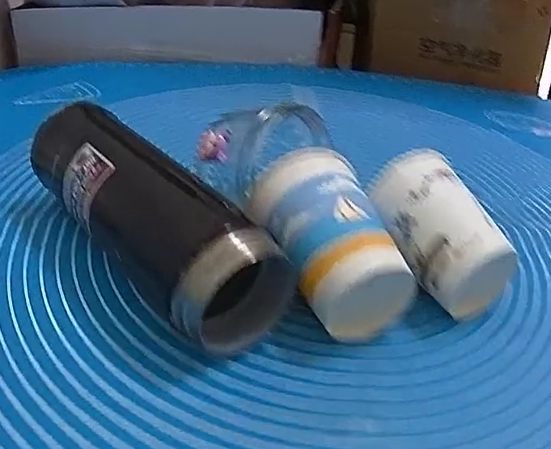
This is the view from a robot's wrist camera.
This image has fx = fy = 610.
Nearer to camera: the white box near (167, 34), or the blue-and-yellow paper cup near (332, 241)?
The blue-and-yellow paper cup.
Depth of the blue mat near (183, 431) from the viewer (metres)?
0.241 m.
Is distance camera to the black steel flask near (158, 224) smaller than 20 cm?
No.
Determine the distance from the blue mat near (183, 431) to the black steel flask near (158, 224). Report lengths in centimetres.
9.5 cm.
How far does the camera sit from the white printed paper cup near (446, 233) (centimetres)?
30.7 cm.
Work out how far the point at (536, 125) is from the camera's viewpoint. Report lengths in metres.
0.601 m.
